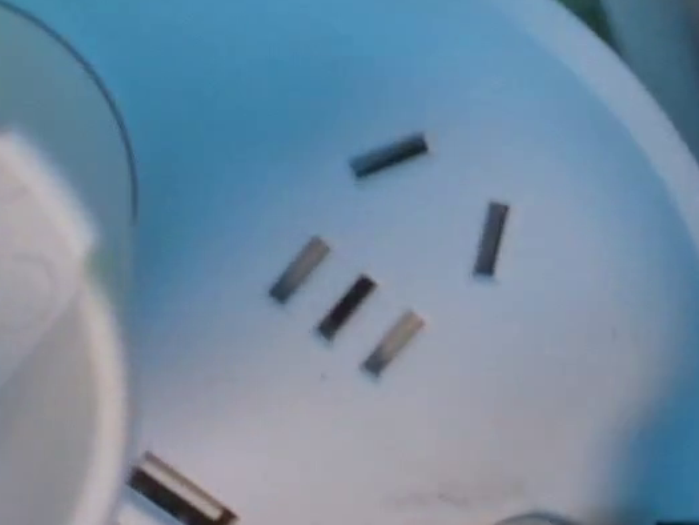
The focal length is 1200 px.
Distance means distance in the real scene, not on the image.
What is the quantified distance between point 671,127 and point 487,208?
22 mm

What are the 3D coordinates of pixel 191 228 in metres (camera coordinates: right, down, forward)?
(-0.016, -0.003, 0.120)

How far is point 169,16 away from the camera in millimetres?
116

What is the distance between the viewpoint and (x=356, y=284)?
12.4 centimetres

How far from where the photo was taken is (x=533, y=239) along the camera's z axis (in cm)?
12.6

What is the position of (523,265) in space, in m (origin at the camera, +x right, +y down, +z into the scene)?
(0.018, 0.000, 0.127)

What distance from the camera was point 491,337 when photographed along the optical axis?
12.8 cm

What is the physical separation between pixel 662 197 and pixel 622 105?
0.011 meters

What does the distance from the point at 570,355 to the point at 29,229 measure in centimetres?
5.8

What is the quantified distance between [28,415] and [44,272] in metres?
0.016

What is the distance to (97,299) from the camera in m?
0.064

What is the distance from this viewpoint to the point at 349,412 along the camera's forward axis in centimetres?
12.7

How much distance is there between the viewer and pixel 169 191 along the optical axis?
11.9cm

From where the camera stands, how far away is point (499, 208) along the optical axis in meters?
0.125

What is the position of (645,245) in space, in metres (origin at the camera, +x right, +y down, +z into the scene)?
(0.030, -0.002, 0.130)

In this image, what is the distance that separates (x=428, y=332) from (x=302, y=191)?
2.0 centimetres

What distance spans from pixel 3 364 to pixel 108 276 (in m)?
0.060

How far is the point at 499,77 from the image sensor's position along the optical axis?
0.404 feet
